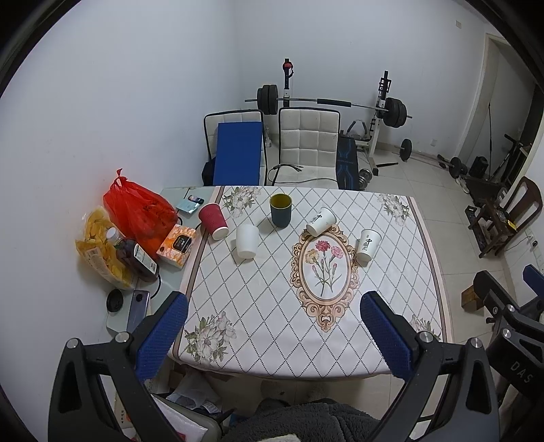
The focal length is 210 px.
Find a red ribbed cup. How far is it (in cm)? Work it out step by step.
Position in the image: (214, 221)
Edge pixels: (206, 204), (220, 239)
Size in pixels = √((220 - 206)² + (239 - 204)²) = 38 px
Actual size ≈ 13.3 cm
Depth = focal length × actual size / size in pixels = 210 × 13.3 / 38 = 73.5 cm
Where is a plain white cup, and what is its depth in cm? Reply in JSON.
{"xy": [247, 241], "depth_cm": 63.3}
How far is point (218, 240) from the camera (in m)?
0.702
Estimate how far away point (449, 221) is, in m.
1.640
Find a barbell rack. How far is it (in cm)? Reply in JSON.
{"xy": [380, 108], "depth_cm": 167.3}
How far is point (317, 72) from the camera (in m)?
1.709
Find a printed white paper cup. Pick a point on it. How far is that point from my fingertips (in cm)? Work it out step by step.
Where the fingertips would meet: pixel (274, 283), depth ≈ 13.1 cm
Printed white paper cup: pixel (321, 221), depth ≈ 67.0 cm
Forward = object depth - fingertip depth = 67.0 - 13.1 = 53.9 cm
Right of the fingertips ≈ 15.3 cm
Down from the fingertips ≈ -6.2 cm
Straight-line distance = √(forward² + right² + down²) = √(53.9² + 15.3² + (-6.2)²) = 56.4 cm
